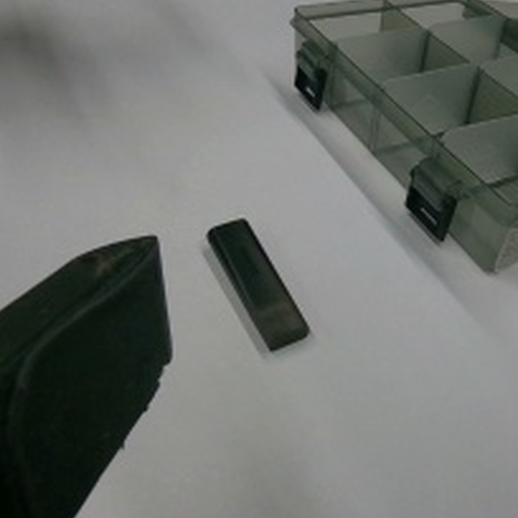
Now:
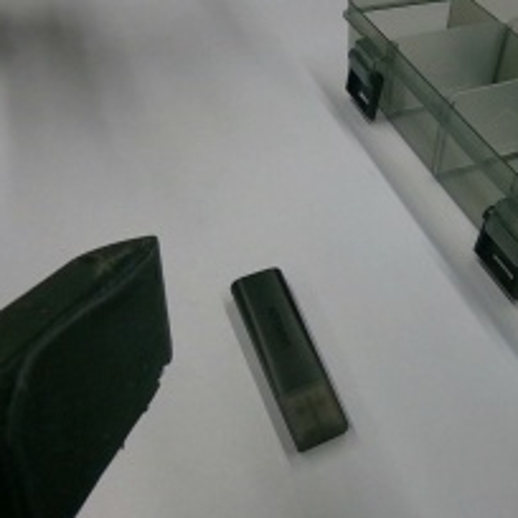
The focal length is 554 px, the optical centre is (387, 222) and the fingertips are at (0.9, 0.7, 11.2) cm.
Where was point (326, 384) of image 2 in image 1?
[289, 301]
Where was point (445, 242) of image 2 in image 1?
[381, 202]
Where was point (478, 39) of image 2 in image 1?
[405, 41]
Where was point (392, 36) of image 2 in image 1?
[333, 38]
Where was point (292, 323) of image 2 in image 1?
[259, 259]
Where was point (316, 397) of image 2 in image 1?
[282, 310]
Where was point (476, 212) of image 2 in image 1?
[405, 175]
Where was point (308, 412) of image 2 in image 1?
[276, 321]
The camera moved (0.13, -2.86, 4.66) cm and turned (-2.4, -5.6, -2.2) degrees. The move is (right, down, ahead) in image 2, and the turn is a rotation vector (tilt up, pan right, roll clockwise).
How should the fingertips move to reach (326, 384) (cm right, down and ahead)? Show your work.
In image 1: (289, 301)
Lens distortion: small
With the camera's turn undone = (289, 301) rotated by (2.4, 5.6, 2.2) degrees = (342, 274)
Disparity in y = 274 - 384 = -110 px
Pixels from centre = 274 - 222 = 52 px
Depth = (focal length * move down - pixels from centre * move ahead) / disparity = (554 * (-2.86) - 52 * 4.66) / (-110) = (-1584.44 - 242.32) / (-110) = -1826.76 / (-110) = 16.6 cm
Right of the camera = (x - centre x) * depth / focal length = (326 - 387) * 16.6 / 554 = -1.8 cm
Down from the camera = (y - centre y) * depth / focal length = (384 - 222) * 16.6 / 554 = 4.9 cm
Offset = (right, down, depth) - fingertips = (-1.8, 4.9, 16.6) - (0.9, 0.7, 11.2) = (-2.7, 4.2, 5.4) cm
Would the fingertips close on that exact spot? no
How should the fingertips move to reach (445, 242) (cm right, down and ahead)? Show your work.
In image 1: (381, 202)
Lens distortion: small
With the camera's turn undone = (381, 202) rotated by (2.4, 5.6, 2.2) degrees = (437, 179)
Disparity in y = 179 - 242 = -63 px
Pixels from centre = 179 - 222 = -43 px
Depth = (focal length * move down - pixels from centre * move ahead) / disparity = (554 * (-2.86) - (-43) * 4.66) / (-63) = (-1584.44 - (-200.38)) / (-63) = -1384.06 / (-63) = 22.0 cm
Right of the camera = (x - centre x) * depth / focal length = (445 - 387) * 22.0 / 554 = 2.3 cm
Down from the camera = (y - centre y) * depth / focal length = (242 - 222) * 22.0 / 554 = 0.8 cm
Offset = (right, down, depth) - fingertips = (2.3, 0.8, 22.0) - (0.9, 0.7, 11.2) = (1.4, 0.1, 10.8) cm
Would the fingertips close on that exact spot? no
